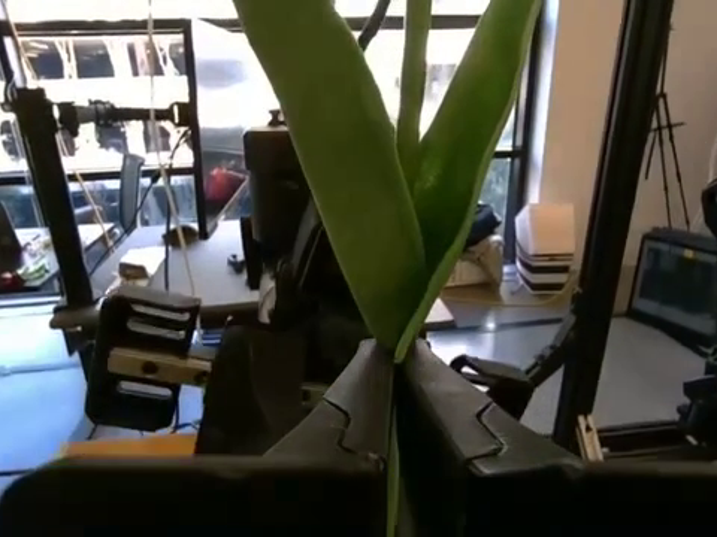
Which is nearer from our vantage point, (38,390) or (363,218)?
(363,218)

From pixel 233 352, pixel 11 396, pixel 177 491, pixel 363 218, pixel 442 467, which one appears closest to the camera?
pixel 177 491

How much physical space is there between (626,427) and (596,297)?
29.8 cm

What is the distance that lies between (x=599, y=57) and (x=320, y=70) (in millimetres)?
3433

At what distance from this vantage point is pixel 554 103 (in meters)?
3.003

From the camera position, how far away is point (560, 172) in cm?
315.6

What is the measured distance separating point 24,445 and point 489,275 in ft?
9.138

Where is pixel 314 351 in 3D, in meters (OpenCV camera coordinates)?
(-0.018, 0.034, 0.201)

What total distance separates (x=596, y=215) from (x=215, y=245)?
0.912 metres

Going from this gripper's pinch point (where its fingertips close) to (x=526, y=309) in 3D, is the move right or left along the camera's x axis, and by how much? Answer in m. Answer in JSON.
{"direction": "right", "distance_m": 1.069}

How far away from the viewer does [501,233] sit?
3574 mm

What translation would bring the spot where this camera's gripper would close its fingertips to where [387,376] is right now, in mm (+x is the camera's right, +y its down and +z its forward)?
(-4, -2, -28)

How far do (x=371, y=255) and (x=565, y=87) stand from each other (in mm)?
3334

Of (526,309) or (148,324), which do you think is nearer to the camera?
(148,324)

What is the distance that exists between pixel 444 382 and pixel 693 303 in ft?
9.878

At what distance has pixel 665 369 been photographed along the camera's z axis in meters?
2.489

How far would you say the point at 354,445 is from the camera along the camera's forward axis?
0.199 ft

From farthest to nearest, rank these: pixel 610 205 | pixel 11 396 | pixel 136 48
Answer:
pixel 136 48 > pixel 11 396 > pixel 610 205

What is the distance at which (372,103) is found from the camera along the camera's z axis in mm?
95

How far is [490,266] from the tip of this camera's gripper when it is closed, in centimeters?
336.2

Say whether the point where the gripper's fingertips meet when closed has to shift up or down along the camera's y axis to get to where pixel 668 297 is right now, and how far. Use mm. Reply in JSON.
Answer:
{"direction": "down", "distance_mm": 140}

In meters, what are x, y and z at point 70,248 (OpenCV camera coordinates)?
(-0.546, -0.038, 0.905)

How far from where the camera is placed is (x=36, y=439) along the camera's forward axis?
6.808 feet

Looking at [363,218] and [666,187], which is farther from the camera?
[666,187]

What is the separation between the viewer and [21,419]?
2194 mm

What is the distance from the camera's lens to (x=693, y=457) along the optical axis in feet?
2.301

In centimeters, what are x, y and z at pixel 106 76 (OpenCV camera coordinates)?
(-148.8, -113.5, 282.6)
